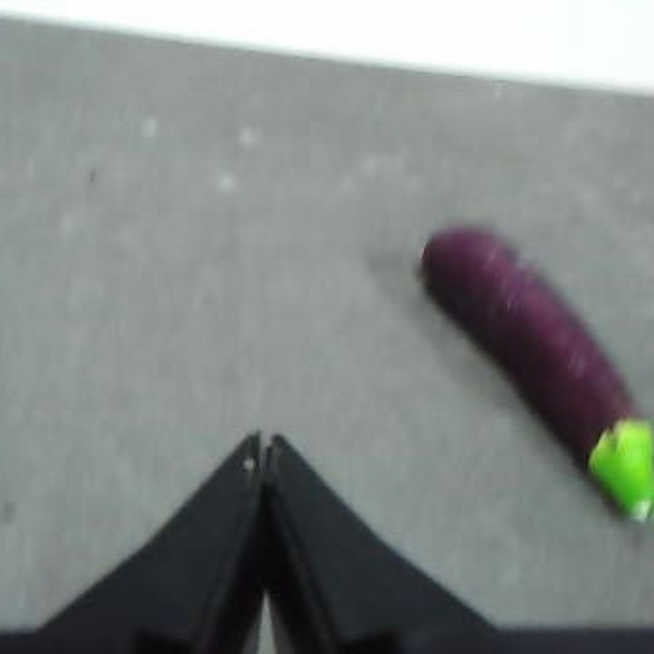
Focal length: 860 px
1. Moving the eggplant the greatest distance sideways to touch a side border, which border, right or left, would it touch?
left
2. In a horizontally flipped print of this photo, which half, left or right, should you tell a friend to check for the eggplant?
left
